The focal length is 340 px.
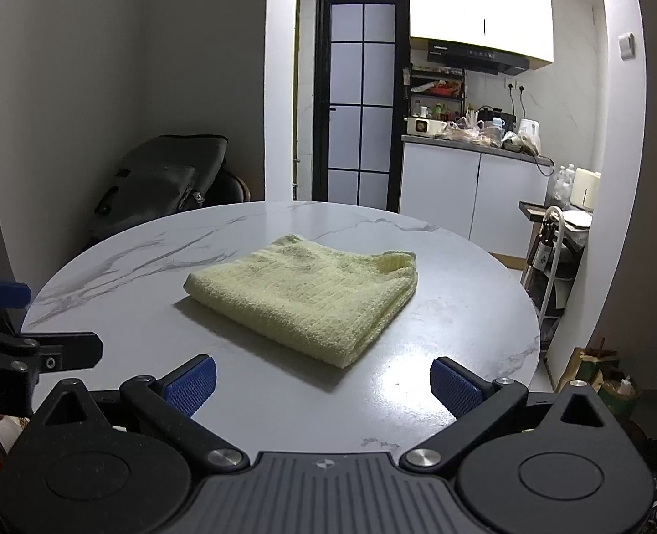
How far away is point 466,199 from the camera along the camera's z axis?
1995 mm

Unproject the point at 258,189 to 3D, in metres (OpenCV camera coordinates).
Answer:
(-0.216, -0.239, 1.010)

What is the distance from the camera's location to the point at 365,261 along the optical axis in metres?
0.348

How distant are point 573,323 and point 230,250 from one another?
1259 millimetres

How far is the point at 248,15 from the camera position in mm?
782

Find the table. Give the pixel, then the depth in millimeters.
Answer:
[461, 335], 259 millimeters

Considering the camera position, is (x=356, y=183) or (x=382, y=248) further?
(x=356, y=183)

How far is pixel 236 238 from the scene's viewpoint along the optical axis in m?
0.443

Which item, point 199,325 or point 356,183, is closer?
point 199,325

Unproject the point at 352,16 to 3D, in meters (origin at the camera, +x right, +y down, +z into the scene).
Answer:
(0.192, -1.988, 2.132)

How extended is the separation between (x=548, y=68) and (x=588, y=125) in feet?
1.797

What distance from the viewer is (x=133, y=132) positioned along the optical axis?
3.114ft

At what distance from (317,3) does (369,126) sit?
114.4 cm

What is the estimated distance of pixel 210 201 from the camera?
2.940 ft

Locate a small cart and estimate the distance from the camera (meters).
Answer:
(552, 253), 1.117 meters

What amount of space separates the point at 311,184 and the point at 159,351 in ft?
8.400

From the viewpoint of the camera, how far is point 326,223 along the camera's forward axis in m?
0.513

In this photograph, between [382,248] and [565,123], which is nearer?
[382,248]

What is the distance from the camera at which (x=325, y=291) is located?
0.286 meters
